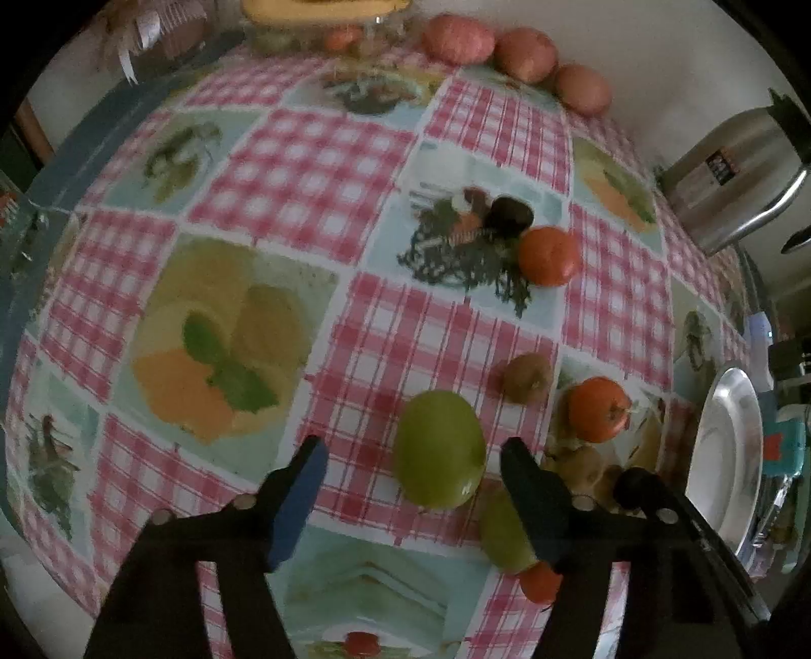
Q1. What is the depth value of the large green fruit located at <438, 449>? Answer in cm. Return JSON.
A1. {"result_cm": 11.4}

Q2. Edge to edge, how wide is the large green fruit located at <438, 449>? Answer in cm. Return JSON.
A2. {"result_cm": 3.8}

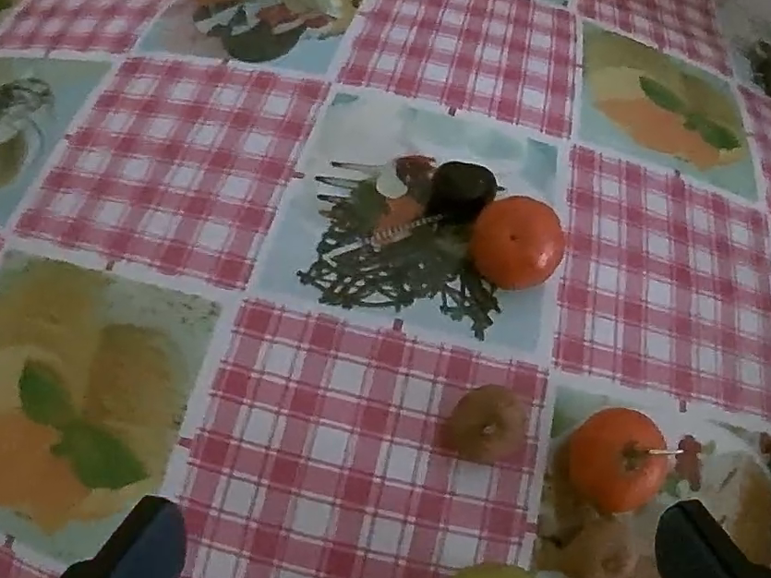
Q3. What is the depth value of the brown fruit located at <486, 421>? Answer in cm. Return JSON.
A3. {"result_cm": 18.3}

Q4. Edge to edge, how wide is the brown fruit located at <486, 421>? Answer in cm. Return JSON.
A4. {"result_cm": 2.6}

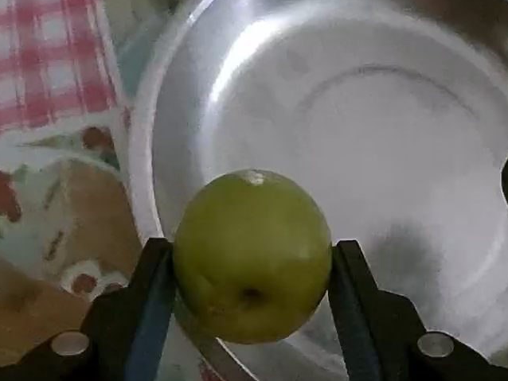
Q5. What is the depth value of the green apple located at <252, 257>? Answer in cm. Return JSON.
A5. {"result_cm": 10.0}

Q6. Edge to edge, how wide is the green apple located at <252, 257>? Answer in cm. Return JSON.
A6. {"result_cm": 3.6}

